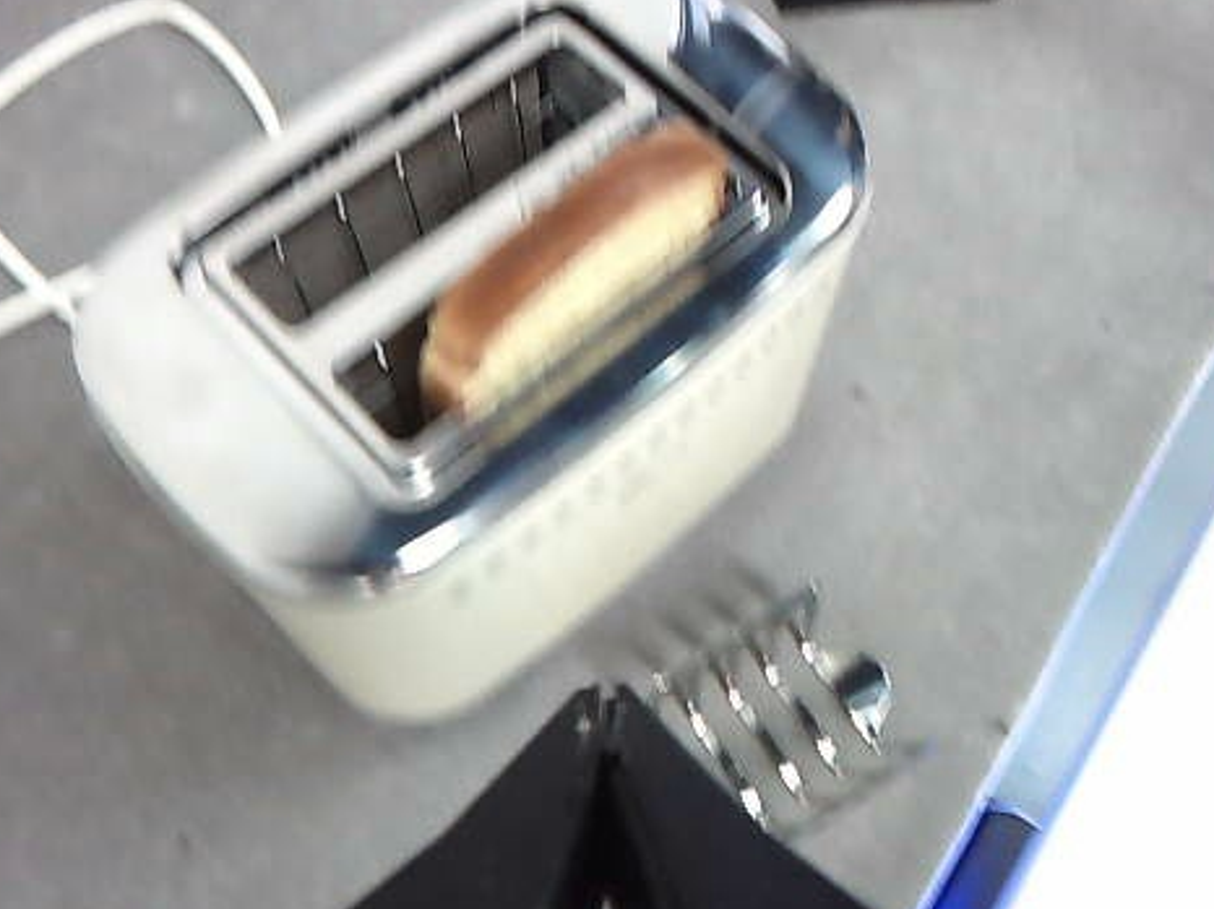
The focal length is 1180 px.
Query: Where is the bread located with respect to the camera? Answer as x, y, z in cm, with axes x forward, y right, z down.
Result: (33.7, 0.8, -7.7)
Query: The camera defines the axes x forward, y right, z down. What's the position of the toaster relative to it in cm?
Result: (32.7, -5.0, 1.8)
